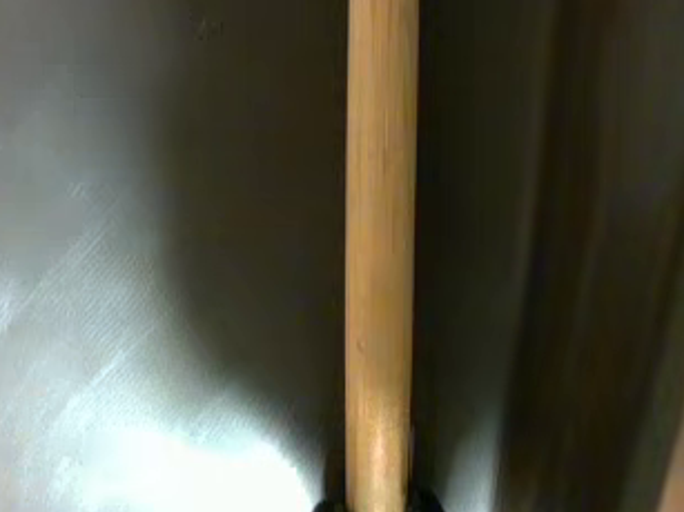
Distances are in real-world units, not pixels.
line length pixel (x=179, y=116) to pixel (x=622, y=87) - 4.7 centimetres
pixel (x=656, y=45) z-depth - 7.4 centimetres
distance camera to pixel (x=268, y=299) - 8.5 centimetres
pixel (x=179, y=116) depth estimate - 7.8 centimetres
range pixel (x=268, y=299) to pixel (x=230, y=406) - 1.6 centimetres
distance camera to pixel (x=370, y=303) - 8.1 centimetres
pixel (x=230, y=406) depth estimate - 9.1 centimetres
